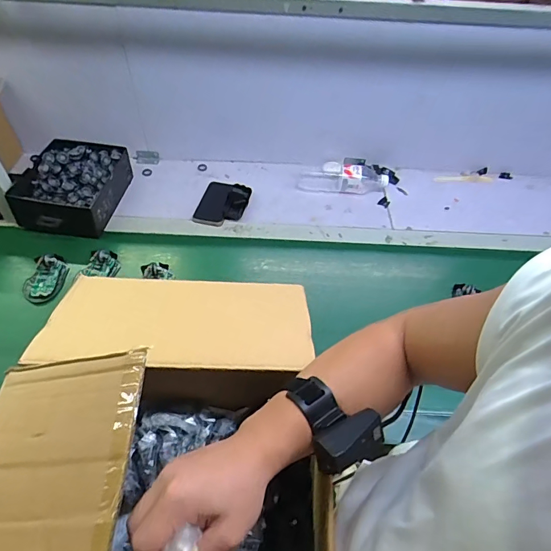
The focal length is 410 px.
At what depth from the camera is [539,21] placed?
0.814 metres

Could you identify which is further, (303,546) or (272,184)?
(272,184)

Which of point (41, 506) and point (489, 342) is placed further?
point (41, 506)

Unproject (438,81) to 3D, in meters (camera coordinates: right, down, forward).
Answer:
(0.354, -0.424, 0.894)

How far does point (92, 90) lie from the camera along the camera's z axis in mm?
1007

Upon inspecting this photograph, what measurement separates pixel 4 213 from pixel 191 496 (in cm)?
86.9

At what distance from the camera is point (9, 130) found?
3.392 feet

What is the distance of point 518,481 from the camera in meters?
0.234

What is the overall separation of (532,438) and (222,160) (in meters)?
1.001

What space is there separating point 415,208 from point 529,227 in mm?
264

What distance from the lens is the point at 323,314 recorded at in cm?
83.1

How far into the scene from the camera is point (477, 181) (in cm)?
107.1

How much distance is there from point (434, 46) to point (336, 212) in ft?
1.309

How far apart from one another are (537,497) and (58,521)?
35.2cm

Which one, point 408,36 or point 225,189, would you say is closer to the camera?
point 408,36

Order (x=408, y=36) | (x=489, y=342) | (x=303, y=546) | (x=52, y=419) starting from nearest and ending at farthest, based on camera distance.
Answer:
(x=489, y=342)
(x=52, y=419)
(x=303, y=546)
(x=408, y=36)

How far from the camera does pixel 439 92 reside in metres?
0.920

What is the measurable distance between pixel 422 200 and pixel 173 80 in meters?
0.675

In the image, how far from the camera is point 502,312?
304mm

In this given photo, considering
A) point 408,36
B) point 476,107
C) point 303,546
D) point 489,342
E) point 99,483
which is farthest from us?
point 476,107

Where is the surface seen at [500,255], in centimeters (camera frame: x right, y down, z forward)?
(49.9, -4.5, 91.2)

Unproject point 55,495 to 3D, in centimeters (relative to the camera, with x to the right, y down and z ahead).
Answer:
(-19.0, 19.0, 35.4)

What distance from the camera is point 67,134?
1076mm
